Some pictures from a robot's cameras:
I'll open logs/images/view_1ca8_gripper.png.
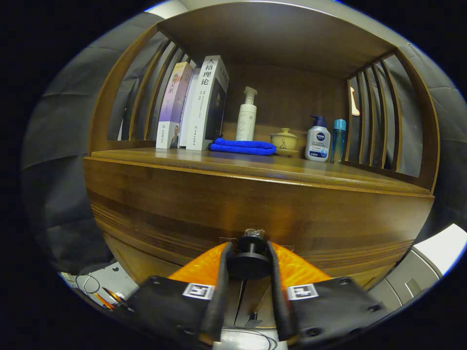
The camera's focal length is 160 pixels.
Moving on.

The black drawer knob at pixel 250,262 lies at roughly 0.103 m from the camera.
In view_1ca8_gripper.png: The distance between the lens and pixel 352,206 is 0.121 m.
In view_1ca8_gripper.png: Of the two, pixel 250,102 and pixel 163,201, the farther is pixel 250,102.
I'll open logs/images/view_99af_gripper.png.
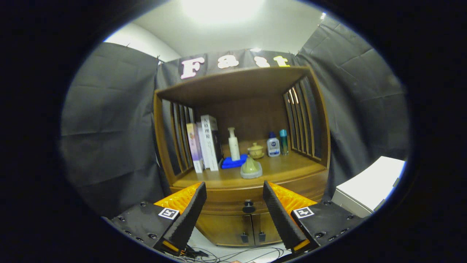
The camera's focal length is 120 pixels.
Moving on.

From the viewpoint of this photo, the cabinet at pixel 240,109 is 0.651 m away.
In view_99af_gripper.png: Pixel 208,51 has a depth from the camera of 1.222 m.
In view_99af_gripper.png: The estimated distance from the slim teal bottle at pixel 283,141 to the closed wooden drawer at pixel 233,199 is 0.389 m.
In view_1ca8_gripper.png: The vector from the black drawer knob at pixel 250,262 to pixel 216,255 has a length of 0.027 m.
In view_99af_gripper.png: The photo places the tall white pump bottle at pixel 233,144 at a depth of 0.561 m.
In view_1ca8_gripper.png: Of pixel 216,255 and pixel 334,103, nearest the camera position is pixel 216,255.
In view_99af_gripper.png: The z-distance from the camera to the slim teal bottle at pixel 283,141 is 0.559 m.
